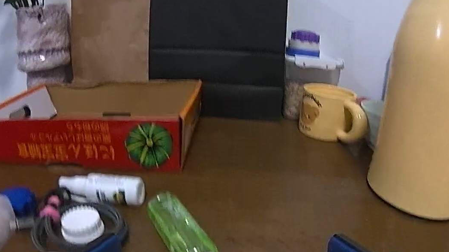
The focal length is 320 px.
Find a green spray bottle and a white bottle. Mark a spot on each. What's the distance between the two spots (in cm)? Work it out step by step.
Green spray bottle: pixel (181, 237), depth ~ 24.1 cm
White bottle: pixel (102, 188), depth ~ 30.8 cm
Difference across the image ~ 9.6 cm
Depth difference = 30.8 - 24.1 = 6.7 cm
Straight-line distance = sqrt(difference across the image**2 + depth difference**2) = sqrt(9.6**2 + 6.7**2) = 11.7 cm
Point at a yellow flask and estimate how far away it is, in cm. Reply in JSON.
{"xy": [438, 91], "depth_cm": 26.0}
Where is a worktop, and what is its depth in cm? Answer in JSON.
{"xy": [288, 186], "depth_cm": 37.4}
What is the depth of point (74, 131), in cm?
36.7
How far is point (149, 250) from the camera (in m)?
0.263
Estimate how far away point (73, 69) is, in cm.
66.3
